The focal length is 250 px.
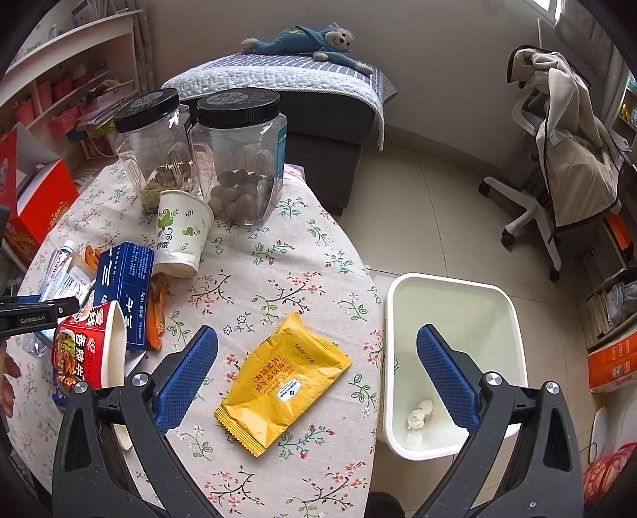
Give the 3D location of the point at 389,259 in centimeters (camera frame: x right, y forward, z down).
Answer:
(19.4, 65.1, -0.4)

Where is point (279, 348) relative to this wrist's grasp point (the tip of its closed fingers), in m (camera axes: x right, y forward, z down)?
(-0.037, 0.085, 0.044)

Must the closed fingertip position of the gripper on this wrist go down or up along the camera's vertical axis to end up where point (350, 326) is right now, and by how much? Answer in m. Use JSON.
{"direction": "down", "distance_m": 0.032}

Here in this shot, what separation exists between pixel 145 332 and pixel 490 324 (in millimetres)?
469

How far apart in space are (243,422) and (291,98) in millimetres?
534

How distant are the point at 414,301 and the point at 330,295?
13.4 centimetres

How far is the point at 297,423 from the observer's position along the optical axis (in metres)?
0.188

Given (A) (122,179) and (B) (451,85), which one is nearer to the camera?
(A) (122,179)

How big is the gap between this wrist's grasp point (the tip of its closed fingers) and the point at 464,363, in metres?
0.076

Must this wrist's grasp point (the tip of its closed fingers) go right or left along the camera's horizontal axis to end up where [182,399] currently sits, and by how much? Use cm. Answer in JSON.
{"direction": "left", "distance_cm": 5.1}

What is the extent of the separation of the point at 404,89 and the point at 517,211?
2.614ft

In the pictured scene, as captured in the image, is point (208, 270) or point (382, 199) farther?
point (382, 199)

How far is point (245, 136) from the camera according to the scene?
0.214 meters

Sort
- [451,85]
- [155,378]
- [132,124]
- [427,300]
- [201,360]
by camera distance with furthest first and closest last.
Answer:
[451,85] → [427,300] → [132,124] → [201,360] → [155,378]

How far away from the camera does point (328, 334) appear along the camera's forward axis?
9.52 inches

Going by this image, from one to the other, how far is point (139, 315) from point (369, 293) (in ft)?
0.829

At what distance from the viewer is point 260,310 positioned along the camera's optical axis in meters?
0.249

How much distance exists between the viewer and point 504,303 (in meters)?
0.295

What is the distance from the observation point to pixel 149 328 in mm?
201

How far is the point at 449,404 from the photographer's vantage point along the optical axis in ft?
0.227

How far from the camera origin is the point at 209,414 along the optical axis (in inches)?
7.07

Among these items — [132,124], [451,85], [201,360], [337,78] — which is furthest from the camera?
[451,85]

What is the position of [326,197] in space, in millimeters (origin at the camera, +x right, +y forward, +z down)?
(21, 652, -171)

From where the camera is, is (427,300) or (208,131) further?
(427,300)

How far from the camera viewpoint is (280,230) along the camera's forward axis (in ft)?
1.017

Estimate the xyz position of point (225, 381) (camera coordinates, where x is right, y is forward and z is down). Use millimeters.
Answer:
(-89, 202, 115)

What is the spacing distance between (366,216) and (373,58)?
2.336 ft
